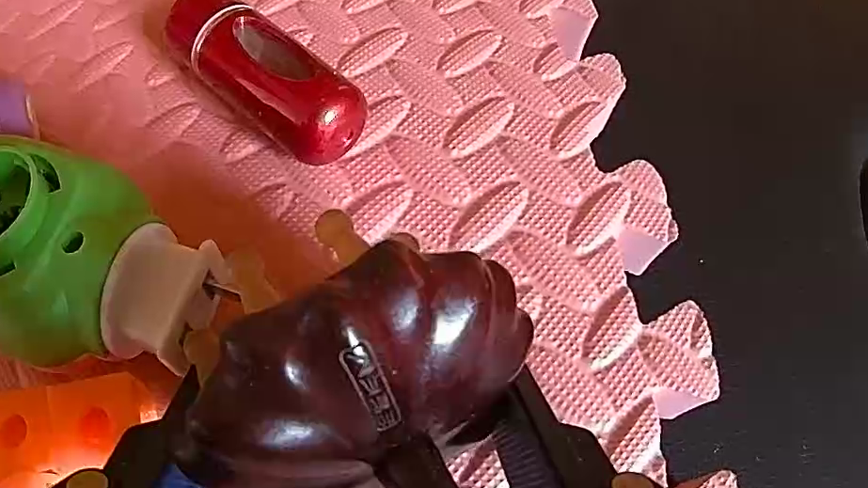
How far should the jaws open to grab the red cylinder seen at column 268, row 75?

2.6 centimetres

